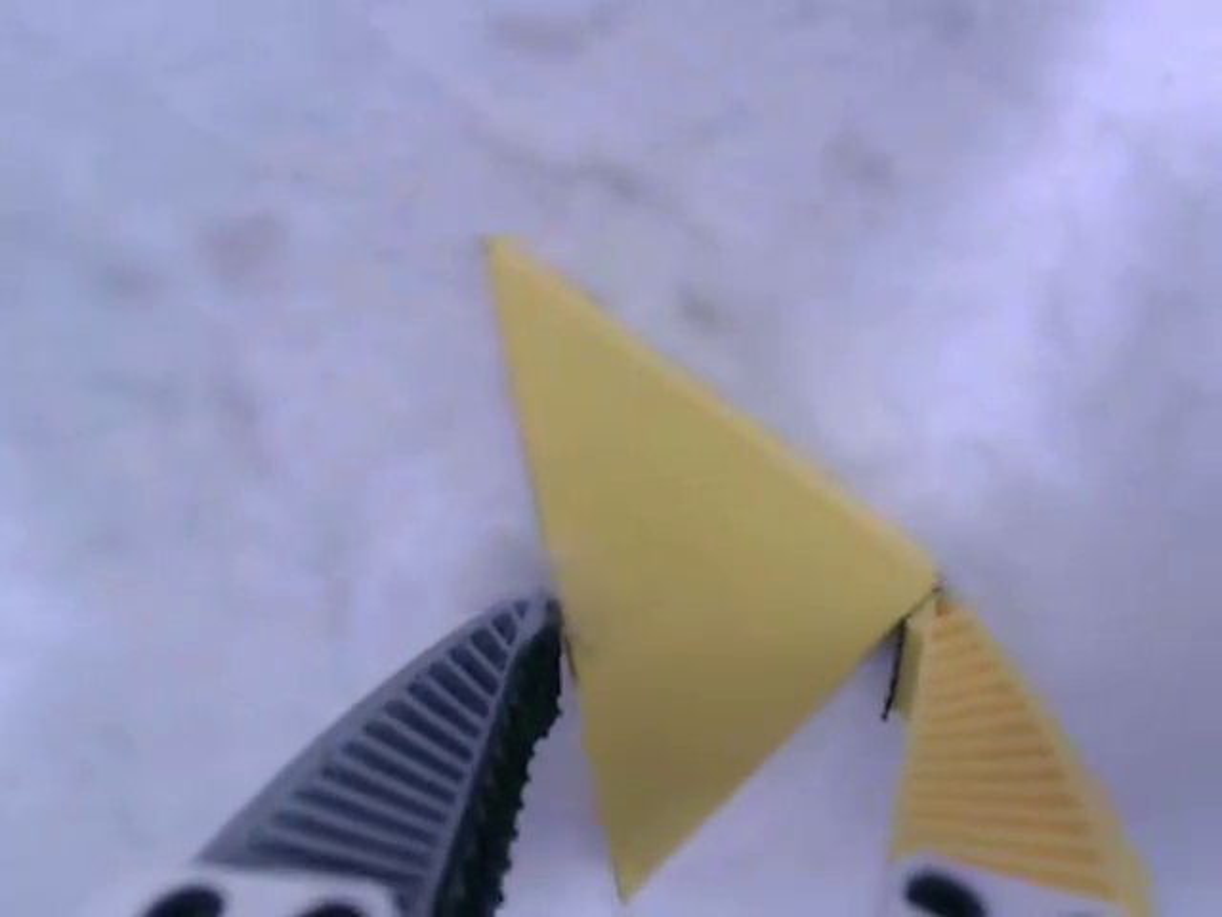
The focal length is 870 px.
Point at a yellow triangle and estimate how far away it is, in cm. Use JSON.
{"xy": [728, 583], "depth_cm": 11.7}
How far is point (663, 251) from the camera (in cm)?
10.1
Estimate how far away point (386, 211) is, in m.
0.101
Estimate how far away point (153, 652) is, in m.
0.125
